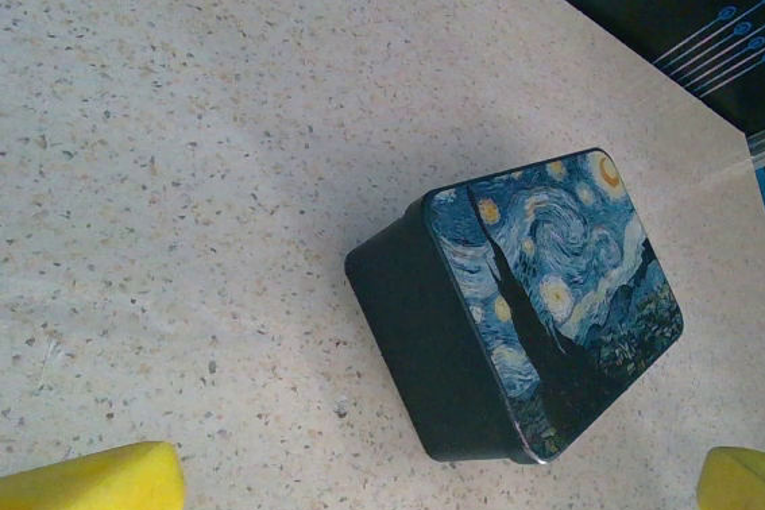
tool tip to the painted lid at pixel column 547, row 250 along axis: 7 inches
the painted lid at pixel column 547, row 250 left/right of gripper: right
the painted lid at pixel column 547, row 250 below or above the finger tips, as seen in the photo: above
